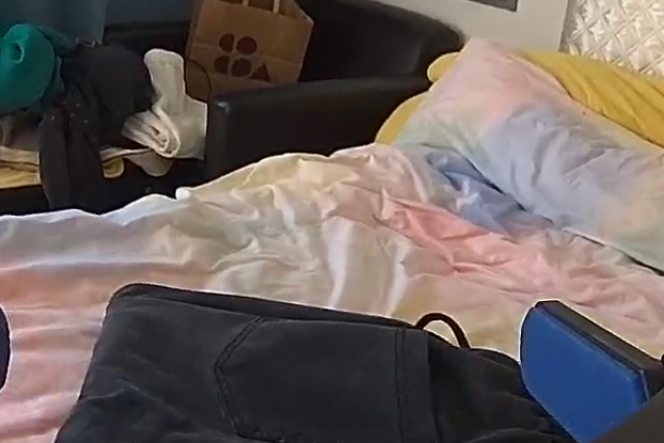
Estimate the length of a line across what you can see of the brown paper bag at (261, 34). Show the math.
True size: about 29.7 cm
Edges: (191, 25), (308, 41)
Size in pixels = sqrt((308 - 191)^2 + (41 - 25)^2) = 118 px
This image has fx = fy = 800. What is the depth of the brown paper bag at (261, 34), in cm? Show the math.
Distance = focal length * true size / size in pixels = 800 * 29.7 / 118 = 201.4 cm
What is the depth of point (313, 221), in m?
1.008
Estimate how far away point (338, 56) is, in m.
2.113
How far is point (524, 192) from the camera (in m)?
1.145
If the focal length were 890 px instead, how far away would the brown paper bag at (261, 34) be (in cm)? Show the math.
Distance = focal length * true size / size in pixels = 890 * 29.7 / 118 = 224.0 cm
